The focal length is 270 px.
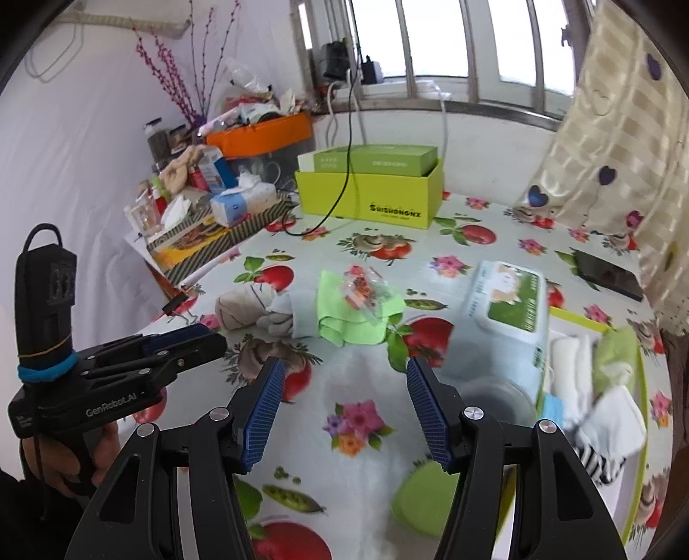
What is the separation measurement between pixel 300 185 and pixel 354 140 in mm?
224

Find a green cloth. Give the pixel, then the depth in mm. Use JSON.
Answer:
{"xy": [354, 317], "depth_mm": 292}

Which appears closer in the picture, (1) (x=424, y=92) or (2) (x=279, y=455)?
(2) (x=279, y=455)

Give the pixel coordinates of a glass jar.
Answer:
(495, 401)

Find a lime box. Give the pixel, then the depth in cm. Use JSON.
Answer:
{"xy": [370, 188], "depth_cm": 44.0}

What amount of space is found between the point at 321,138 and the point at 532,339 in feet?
2.253

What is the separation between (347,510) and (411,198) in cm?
43.3

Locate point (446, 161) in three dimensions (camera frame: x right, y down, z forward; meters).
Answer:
(0.228, -0.292, 0.505)

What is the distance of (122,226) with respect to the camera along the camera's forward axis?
77.5 cm

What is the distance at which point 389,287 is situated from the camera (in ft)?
1.103

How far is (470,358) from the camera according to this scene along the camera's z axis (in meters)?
0.195

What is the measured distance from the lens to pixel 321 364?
10.62 inches

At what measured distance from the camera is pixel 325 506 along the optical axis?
0.530ft

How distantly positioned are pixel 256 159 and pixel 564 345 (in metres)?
0.725

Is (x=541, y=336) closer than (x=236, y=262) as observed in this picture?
Yes

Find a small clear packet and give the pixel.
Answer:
[363, 289]

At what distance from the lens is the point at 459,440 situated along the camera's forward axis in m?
0.067

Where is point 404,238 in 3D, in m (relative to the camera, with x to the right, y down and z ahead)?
(0.101, -0.091, 0.426)

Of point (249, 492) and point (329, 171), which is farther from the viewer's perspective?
point (329, 171)

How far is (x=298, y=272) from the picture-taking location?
0.394 metres

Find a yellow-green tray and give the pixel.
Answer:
(642,388)

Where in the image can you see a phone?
[609, 273]

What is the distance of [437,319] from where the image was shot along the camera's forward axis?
0.292m
